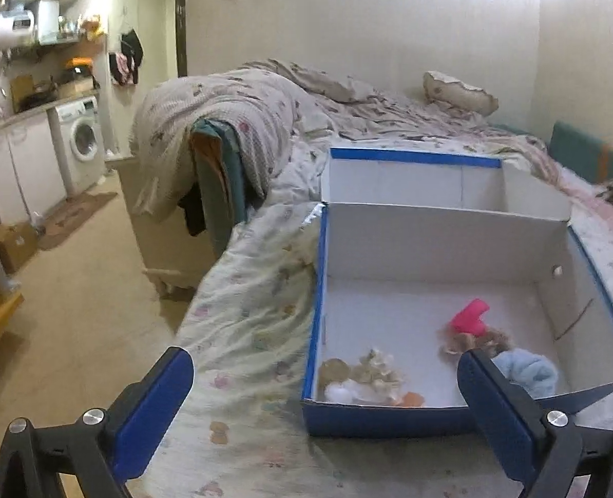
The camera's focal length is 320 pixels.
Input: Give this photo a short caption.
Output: A gripper reaches toward an open box on an unmade bed.
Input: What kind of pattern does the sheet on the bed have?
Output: It has a faded print of scattered small motifs on a pale background.
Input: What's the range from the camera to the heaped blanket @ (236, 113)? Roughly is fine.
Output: roughly 57 centimeters
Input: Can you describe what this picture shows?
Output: A two-fingered gripper faces an open box holding a few small soft-looking items on a bed, with heaped bedding behind it and a washing machine off to the left.
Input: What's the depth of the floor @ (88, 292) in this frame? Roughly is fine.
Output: roughly 119 centimeters
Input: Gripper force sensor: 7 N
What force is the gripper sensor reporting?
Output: 7 N
